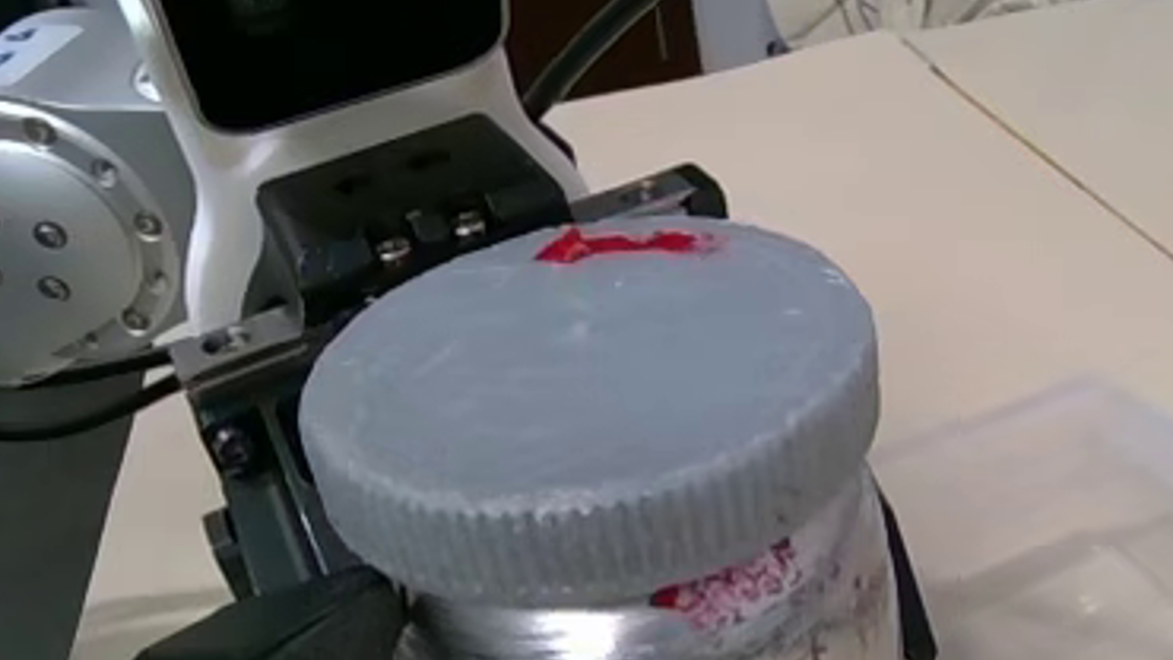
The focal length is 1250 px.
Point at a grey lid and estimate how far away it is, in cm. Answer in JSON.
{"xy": [578, 417], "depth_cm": 9.7}
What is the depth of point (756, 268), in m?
0.12
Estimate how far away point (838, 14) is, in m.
1.27
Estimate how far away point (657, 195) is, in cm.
16.7
